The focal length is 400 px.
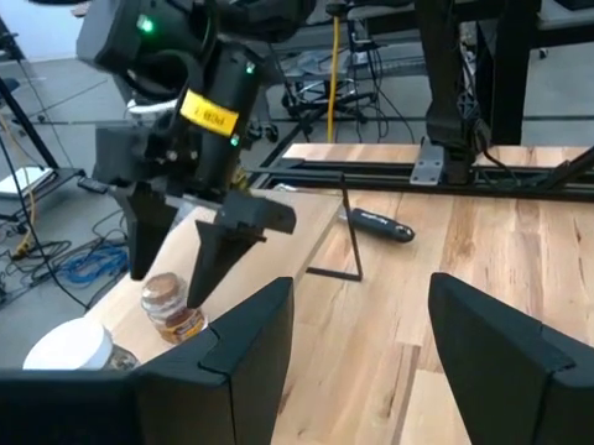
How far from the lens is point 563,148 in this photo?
73.7 centimetres

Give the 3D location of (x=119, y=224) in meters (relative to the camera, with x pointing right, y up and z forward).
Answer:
(-1.003, -0.011, 2.358)

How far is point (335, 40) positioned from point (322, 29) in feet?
3.594

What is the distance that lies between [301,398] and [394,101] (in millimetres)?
2723

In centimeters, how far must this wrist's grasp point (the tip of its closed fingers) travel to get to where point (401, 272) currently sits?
49.5

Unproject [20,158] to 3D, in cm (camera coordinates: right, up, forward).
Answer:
(-206.2, 47.7, 315.4)

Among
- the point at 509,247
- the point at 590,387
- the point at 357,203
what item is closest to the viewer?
the point at 590,387

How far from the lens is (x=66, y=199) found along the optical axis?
2768 millimetres

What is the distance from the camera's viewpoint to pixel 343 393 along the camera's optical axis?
0.448 m

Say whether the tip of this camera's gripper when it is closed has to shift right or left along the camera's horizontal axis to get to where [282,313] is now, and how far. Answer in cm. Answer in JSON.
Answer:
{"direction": "left", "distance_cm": 2.2}

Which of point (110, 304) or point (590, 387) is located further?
point (110, 304)

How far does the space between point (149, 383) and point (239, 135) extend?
31.0cm

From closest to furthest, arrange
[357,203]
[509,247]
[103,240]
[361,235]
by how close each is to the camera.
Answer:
1. [509,247]
2. [361,235]
3. [357,203]
4. [103,240]

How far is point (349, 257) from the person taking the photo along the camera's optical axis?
2.073 ft

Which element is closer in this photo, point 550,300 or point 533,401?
point 533,401

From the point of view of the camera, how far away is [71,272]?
2072mm

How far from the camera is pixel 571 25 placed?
0.905 meters

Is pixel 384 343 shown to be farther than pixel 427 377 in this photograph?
Yes

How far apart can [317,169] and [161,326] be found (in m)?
0.580

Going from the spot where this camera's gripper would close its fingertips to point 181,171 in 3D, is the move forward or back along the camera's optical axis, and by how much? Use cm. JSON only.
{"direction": "forward", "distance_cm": 21.1}

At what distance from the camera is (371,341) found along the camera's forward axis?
497mm

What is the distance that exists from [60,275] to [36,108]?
258.2 cm

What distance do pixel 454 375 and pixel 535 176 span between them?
0.702 m

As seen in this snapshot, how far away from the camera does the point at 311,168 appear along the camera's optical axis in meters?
0.875

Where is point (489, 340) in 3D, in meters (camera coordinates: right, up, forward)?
(0.036, -0.022, 0.071)

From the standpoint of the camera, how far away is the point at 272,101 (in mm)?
3139

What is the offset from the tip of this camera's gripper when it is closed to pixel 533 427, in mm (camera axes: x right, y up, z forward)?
(18, -11, -50)
